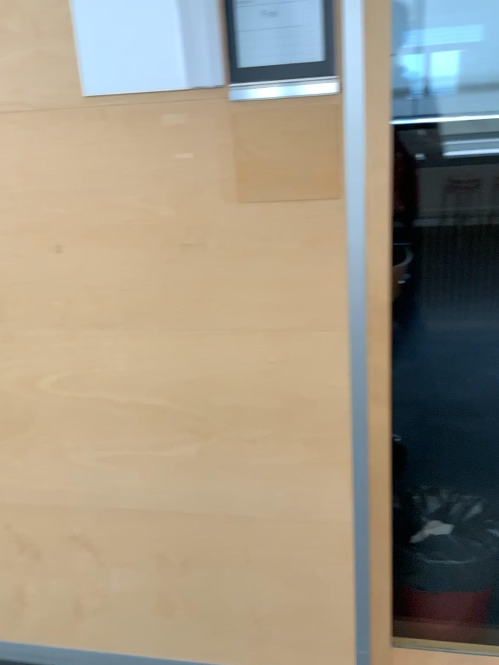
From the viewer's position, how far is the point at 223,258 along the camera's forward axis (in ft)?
4.86

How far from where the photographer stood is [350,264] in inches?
56.4

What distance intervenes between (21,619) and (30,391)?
75cm

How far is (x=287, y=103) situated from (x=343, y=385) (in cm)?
61

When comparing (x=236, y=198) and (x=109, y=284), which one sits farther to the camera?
(x=109, y=284)

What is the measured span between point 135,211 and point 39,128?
260mm

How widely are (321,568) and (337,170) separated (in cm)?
99

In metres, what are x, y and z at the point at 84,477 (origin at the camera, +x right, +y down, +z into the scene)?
(-0.42, 0.37, 1.74)

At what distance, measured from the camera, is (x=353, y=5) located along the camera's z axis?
1271 mm

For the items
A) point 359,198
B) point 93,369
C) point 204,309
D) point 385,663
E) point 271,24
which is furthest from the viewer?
point 385,663

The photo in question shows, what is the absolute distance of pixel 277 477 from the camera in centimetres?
164

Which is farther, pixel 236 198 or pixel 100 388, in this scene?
pixel 100 388

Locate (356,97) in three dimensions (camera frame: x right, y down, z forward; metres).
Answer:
(0.21, -0.46, 1.32)

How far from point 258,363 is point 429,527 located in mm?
1360

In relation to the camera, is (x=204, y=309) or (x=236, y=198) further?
(x=204, y=309)

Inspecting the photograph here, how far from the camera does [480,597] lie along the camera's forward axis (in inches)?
82.7

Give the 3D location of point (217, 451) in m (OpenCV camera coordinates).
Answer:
(-0.08, 0.29, 1.65)

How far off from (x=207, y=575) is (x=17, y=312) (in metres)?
0.83

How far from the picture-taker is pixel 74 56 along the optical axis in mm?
1382

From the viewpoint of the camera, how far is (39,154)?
1470mm

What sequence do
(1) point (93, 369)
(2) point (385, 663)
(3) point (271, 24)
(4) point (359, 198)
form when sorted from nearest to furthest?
1. (3) point (271, 24)
2. (4) point (359, 198)
3. (1) point (93, 369)
4. (2) point (385, 663)

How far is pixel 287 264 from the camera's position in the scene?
1.46 metres

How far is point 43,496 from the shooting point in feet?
5.86
